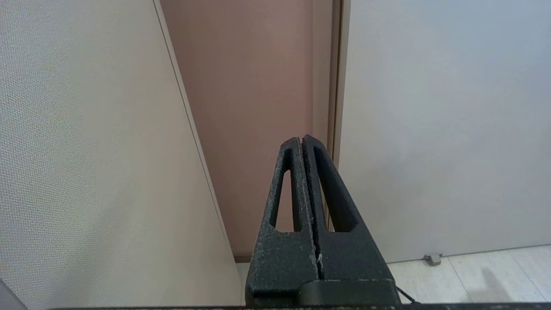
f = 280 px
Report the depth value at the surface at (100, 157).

approx. 25.0 cm

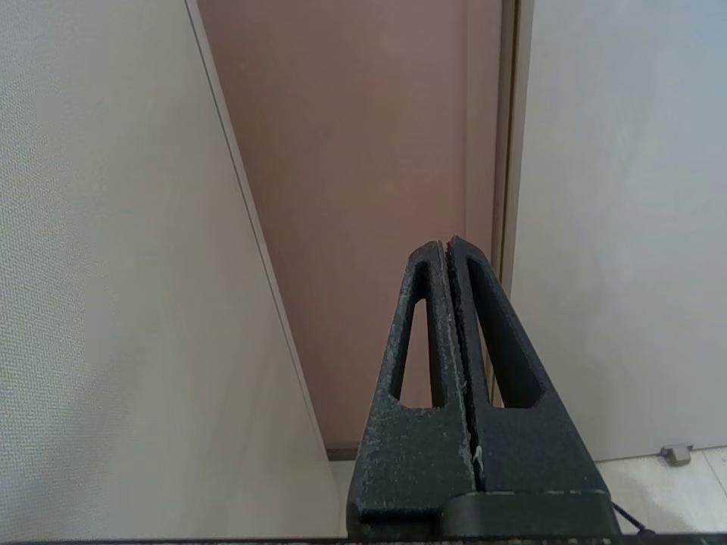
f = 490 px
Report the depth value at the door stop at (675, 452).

approx. 80.7 cm

